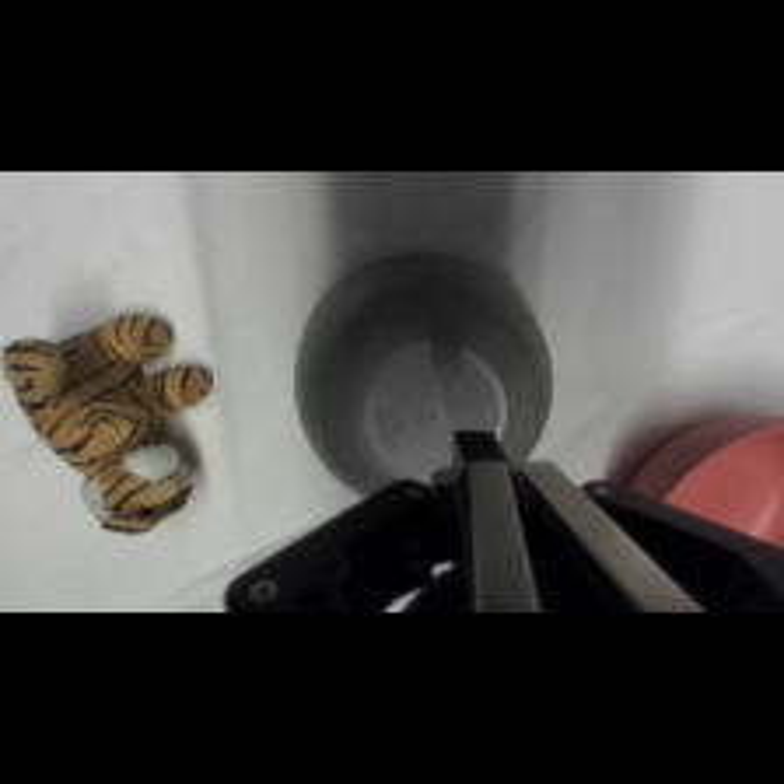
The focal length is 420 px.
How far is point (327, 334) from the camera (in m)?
0.252
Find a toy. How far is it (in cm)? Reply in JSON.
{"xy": [89, 397], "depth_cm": 24.5}
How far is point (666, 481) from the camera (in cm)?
27.5
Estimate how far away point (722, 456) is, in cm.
32.1
